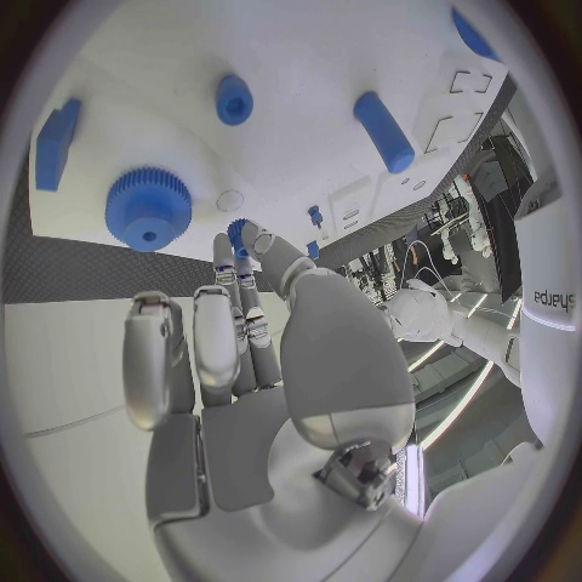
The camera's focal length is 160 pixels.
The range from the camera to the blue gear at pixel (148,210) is 7 cm.
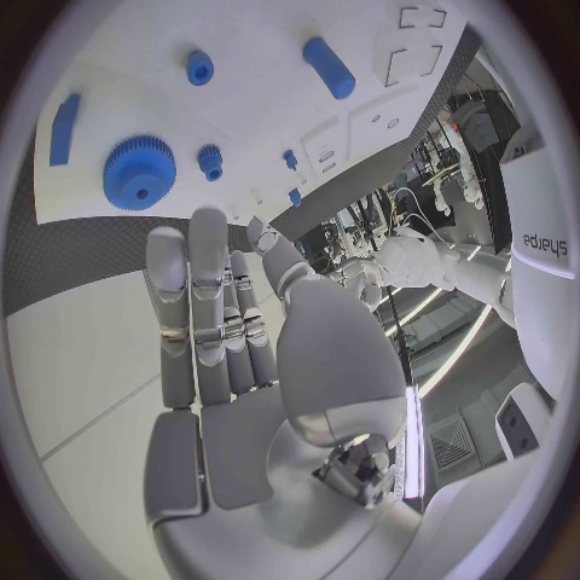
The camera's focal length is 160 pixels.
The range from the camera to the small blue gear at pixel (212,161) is 12 cm.
